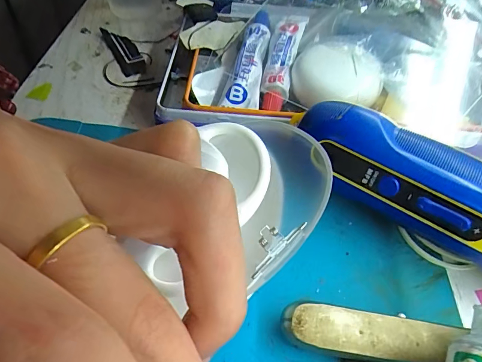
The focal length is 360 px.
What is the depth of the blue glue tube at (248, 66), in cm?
20.1
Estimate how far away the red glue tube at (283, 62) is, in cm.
20.6
